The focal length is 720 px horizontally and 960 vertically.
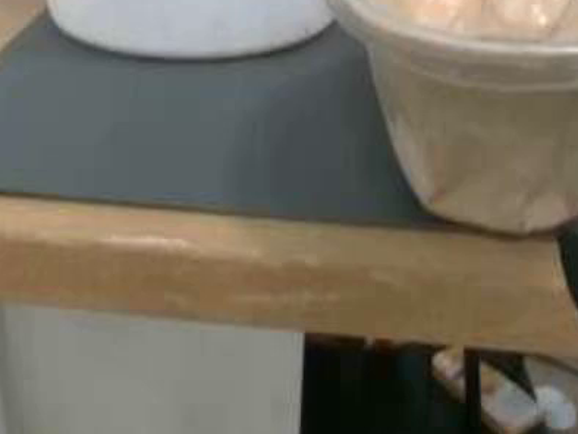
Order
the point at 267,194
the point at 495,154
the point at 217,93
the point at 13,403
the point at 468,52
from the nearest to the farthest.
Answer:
the point at 468,52, the point at 495,154, the point at 267,194, the point at 217,93, the point at 13,403

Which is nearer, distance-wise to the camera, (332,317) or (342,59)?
(332,317)

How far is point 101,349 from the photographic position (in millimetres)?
1086

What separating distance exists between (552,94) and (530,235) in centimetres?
6.5

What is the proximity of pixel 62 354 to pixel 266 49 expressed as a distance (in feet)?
2.599

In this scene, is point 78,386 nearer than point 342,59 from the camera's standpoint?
No

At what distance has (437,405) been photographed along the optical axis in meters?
1.320

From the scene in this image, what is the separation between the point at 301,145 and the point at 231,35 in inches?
3.90

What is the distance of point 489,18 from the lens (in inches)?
13.48

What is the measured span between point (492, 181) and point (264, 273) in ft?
0.265

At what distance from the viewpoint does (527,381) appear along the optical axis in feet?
4.479

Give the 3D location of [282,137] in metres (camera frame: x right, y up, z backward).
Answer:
(-0.004, 0.028, -0.330)

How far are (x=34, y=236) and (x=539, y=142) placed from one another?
176 mm

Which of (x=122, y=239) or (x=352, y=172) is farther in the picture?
(x=352, y=172)

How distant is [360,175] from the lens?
305 mm

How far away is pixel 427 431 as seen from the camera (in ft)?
4.167

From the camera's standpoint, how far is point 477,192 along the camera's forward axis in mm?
257

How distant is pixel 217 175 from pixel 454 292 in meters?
0.102

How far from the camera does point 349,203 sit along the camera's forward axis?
0.285 m

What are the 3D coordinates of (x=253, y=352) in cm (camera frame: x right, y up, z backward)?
(-5.6, -15.4, -108.2)

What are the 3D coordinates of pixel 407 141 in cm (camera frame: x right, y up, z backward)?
(4.2, 2.1, -26.6)

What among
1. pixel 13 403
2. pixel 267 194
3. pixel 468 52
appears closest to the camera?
pixel 468 52

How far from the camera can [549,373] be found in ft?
4.975
